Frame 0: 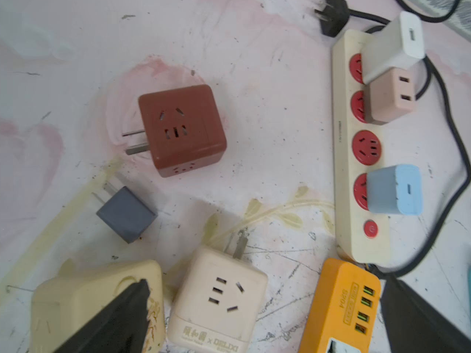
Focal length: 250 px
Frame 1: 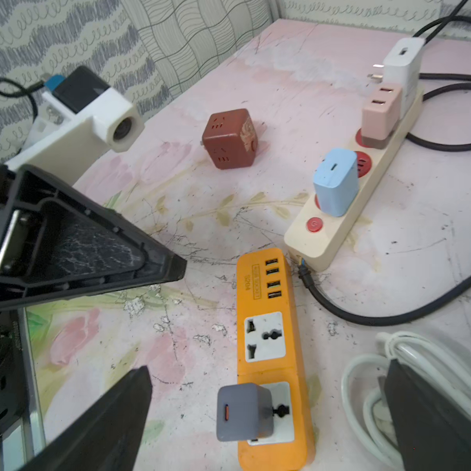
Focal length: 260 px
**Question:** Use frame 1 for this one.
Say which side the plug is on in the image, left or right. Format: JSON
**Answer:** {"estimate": "right"}

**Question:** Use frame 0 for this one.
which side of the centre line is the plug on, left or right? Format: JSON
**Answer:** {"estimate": "right"}

